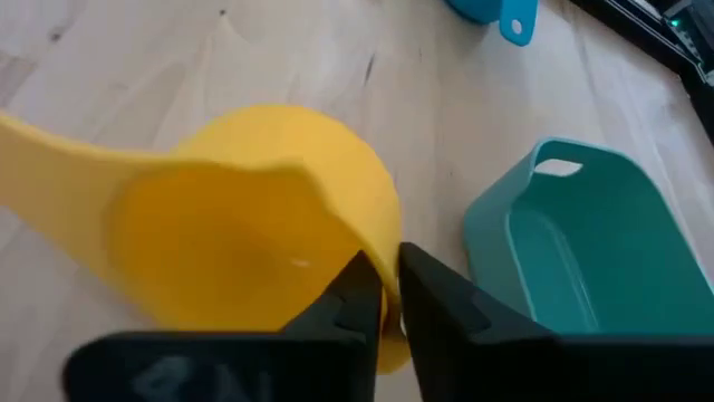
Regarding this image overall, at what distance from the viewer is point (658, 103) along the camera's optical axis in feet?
1.423

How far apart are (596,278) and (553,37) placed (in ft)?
0.917

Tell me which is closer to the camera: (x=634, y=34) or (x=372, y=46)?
(x=372, y=46)

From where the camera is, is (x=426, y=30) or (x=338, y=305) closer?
(x=338, y=305)

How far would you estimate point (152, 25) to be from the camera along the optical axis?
6.66 inches

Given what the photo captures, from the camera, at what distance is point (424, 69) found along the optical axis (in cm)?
25.0

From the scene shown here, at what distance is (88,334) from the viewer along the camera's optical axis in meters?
0.111

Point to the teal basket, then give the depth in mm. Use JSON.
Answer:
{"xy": [580, 257], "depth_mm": 220}

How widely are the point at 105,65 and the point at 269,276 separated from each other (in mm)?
114

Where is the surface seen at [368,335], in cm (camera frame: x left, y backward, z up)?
(-0.2, -5.9, -2.2)

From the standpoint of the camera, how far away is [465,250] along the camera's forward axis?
196 mm

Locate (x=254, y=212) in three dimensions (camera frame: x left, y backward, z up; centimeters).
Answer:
(3.6, -12.7, -0.5)

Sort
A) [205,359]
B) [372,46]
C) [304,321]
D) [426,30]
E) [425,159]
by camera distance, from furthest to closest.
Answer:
[426,30] → [372,46] → [425,159] → [304,321] → [205,359]

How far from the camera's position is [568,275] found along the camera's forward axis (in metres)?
0.221

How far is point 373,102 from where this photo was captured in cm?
21.4

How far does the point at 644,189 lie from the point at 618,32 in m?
0.401

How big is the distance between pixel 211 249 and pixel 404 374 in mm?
95

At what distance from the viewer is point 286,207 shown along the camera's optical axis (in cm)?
12.6
